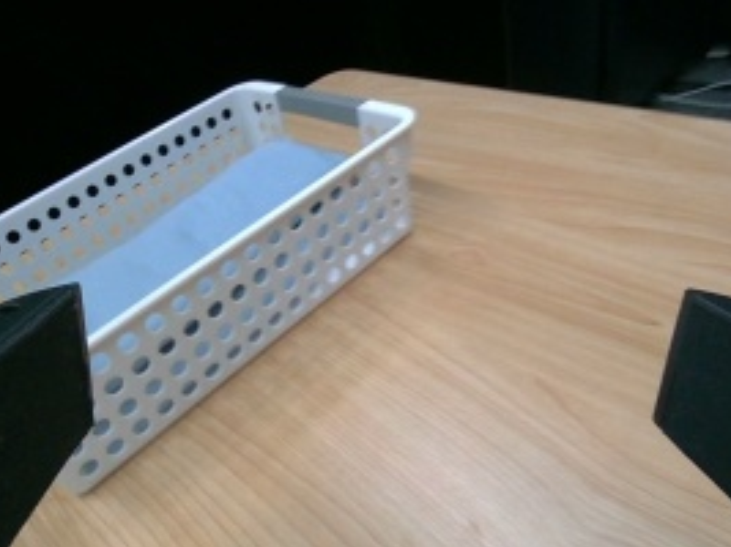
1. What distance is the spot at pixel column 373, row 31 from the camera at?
57.3 in
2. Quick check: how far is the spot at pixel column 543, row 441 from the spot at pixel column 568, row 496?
1.0 in
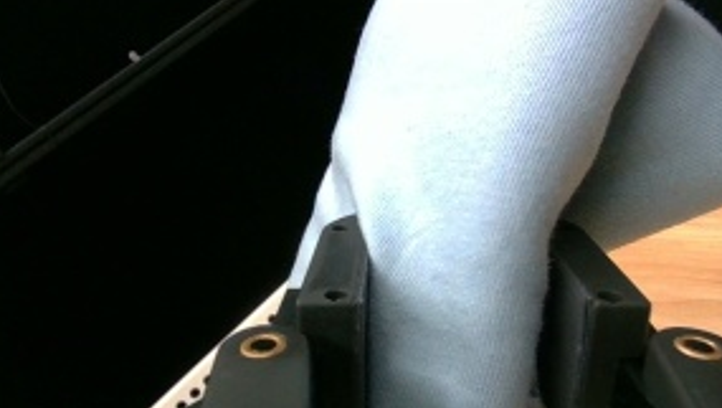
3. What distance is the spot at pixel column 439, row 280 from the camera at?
3.1 in
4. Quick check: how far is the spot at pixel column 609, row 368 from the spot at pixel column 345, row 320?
1.5 in
